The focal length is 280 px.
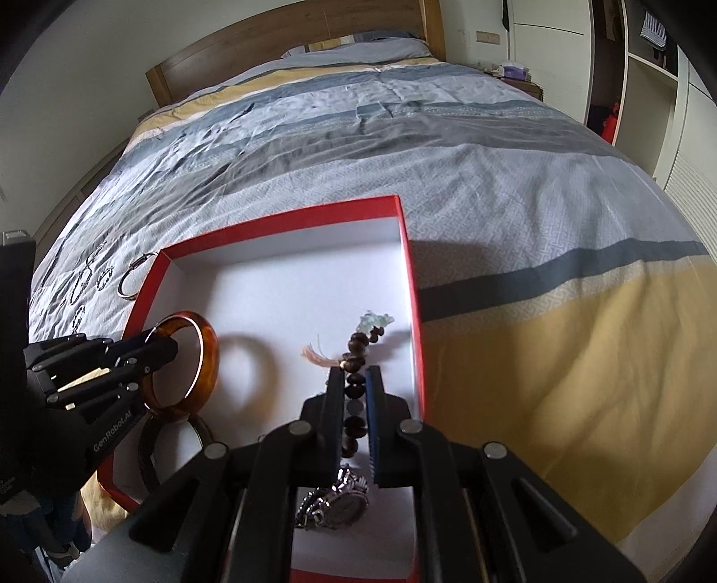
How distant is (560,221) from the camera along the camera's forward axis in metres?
0.174

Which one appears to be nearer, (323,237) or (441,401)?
(441,401)

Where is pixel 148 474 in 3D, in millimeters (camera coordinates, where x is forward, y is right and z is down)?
(118, -140, 116)

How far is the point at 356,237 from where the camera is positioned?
188 millimetres

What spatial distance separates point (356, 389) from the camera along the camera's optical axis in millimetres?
113

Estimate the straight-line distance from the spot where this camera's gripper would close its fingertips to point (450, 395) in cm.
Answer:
4.9

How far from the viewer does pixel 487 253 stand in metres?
0.173

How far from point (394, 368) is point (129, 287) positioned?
0.299 metres

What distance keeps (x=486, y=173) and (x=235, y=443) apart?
0.990 feet

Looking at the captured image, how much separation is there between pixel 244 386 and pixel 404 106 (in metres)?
0.505

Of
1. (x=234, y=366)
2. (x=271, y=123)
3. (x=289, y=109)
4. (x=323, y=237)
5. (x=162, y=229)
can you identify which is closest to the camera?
(x=234, y=366)

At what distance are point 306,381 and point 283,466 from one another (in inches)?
3.68

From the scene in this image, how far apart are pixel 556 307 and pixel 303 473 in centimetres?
16.4

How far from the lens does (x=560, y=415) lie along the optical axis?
10.6 centimetres

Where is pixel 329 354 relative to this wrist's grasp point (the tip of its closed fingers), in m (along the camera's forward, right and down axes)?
(0.026, -0.016, -0.007)

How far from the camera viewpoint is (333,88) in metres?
0.608

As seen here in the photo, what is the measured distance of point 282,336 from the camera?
0.169 m

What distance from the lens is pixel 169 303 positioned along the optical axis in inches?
7.97

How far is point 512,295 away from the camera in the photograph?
152 mm

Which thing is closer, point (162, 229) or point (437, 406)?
point (437, 406)

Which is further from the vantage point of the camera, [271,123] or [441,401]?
[271,123]

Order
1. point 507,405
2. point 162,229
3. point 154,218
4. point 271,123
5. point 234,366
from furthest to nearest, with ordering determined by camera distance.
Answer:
point 271,123, point 154,218, point 162,229, point 234,366, point 507,405

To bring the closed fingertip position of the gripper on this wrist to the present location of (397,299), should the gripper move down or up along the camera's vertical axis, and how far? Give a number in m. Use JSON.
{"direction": "up", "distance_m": 0.038}

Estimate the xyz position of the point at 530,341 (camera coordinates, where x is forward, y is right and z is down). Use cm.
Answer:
(13.3, 10.1, 2.3)

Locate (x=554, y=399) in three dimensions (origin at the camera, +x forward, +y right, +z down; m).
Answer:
(0.113, 0.108, 0.053)

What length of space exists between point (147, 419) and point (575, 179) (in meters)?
0.458

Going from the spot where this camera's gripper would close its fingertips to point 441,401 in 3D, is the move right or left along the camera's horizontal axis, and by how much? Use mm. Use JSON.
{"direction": "right", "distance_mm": 43}
